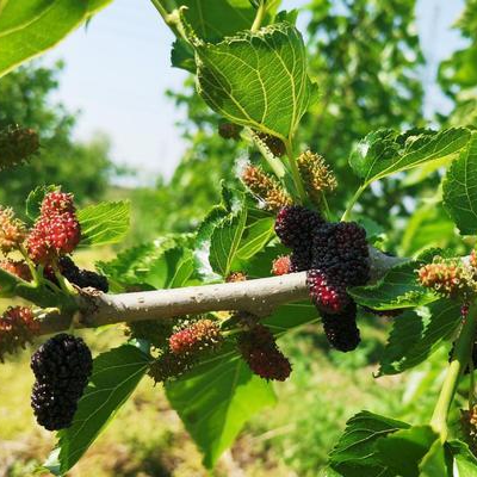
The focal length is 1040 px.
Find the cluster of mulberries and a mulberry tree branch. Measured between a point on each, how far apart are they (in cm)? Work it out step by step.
Cluster of mulberries: pixel (328, 267), depth ≈ 27.0 cm
Mulberry tree branch: pixel (297, 290), depth ≈ 27.8 cm
Offset in the image plane ≈ 1.0 cm
Depth offset = 27.8 - 27.0 = 0.8 cm
Distance = sqrt(offset in the image plane^2 + depth offset^2) = sqrt(1.0^2 + 0.8^2) = 1.3 cm
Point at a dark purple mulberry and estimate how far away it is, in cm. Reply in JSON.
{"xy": [60, 379], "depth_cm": 25.7}
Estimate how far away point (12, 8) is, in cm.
21.4
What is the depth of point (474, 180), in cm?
27.0
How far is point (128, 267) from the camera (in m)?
0.349
